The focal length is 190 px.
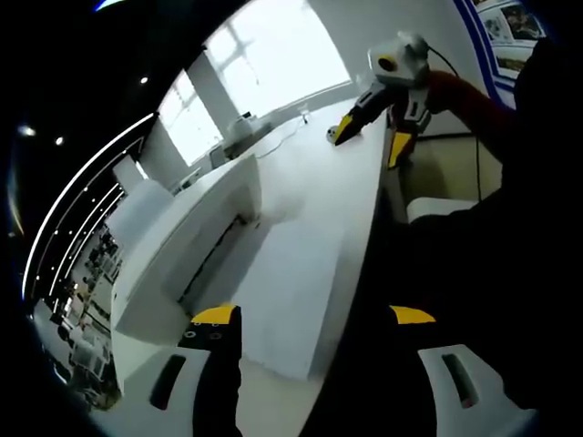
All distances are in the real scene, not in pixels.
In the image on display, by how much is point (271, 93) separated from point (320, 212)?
8.424ft

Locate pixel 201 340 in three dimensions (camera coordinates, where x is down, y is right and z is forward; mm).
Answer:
(54, -48, 63)

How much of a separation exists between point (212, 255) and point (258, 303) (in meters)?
0.209

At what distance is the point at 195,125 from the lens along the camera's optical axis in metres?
2.893

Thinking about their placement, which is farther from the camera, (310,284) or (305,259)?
(305,259)

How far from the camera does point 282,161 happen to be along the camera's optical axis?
723 mm

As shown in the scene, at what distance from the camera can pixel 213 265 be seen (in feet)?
1.127

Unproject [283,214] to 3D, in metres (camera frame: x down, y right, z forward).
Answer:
(-0.011, -0.054, 0.412)

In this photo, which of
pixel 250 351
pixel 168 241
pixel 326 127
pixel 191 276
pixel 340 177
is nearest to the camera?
pixel 250 351

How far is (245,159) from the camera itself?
0.339 metres

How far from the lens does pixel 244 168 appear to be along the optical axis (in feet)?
1.113

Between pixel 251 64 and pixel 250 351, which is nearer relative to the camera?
pixel 250 351

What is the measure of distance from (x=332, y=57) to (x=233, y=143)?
5.659ft

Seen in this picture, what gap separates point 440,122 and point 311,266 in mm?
2431

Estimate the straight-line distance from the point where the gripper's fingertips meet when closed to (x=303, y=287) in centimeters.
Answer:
7.7

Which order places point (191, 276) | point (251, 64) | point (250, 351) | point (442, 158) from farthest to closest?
point (251, 64)
point (442, 158)
point (191, 276)
point (250, 351)

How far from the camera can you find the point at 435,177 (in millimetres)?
1370

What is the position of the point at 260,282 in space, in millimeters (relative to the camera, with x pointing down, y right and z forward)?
(82, -64, 236)

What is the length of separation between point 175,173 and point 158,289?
16.975 ft

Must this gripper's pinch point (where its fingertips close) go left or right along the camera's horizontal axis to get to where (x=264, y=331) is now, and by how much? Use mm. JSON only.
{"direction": "left", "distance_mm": 45}

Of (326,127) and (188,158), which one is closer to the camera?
(326,127)

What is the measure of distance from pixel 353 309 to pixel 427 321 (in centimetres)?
13.5

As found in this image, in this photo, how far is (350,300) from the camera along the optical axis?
203 mm

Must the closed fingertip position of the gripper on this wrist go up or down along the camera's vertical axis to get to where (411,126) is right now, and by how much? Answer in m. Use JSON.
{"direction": "up", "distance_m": 0.164}

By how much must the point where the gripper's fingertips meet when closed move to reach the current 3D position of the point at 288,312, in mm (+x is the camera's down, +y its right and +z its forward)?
(47, -19, 59)

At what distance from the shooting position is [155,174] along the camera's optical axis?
172.97 inches

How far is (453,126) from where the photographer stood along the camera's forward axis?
159.9 centimetres
